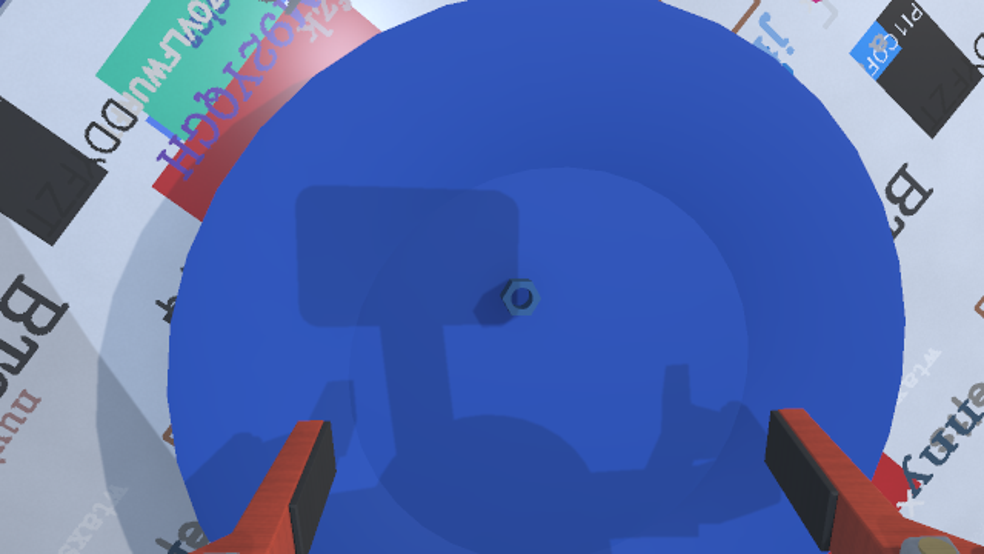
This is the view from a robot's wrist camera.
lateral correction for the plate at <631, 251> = Right
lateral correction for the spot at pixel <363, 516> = Left
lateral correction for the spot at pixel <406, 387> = Left
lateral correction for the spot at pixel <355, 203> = Left
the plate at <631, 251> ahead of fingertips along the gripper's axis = 7.4 centimeters
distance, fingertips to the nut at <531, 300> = 6.4 centimeters
